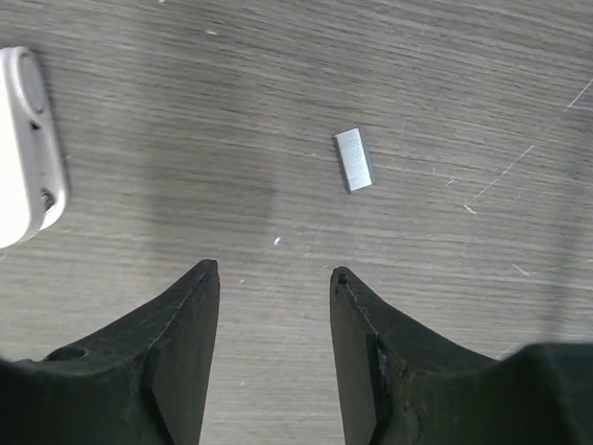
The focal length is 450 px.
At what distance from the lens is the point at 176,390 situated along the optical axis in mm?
88

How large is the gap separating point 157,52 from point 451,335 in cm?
19.7

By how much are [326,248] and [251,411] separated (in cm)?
9.1

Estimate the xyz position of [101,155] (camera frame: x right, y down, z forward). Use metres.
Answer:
(-0.078, -0.027, 0.178)

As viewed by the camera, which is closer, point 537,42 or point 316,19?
point 316,19

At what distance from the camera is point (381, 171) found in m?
0.208

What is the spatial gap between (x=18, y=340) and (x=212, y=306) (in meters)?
0.112

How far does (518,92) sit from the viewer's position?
0.213 m

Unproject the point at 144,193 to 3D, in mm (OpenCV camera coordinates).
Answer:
(-63, -12, 186)

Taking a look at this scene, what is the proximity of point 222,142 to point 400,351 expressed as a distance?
5.26 inches

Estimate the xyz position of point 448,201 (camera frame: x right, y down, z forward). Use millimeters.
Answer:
(73, -10, 220)

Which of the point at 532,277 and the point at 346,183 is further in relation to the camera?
the point at 532,277

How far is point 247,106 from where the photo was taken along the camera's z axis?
187mm

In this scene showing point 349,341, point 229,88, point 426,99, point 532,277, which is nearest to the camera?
point 349,341

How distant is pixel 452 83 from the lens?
0.673ft

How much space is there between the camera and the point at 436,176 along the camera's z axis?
21.5cm

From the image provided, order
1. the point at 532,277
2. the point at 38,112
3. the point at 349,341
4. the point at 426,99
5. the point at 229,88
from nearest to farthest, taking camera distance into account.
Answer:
the point at 349,341 → the point at 38,112 → the point at 229,88 → the point at 426,99 → the point at 532,277

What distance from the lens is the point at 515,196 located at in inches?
8.96

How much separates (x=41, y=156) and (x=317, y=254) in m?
0.121

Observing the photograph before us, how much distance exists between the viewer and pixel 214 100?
183mm

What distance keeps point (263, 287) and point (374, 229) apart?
59mm

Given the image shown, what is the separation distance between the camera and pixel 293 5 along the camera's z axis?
18.1cm
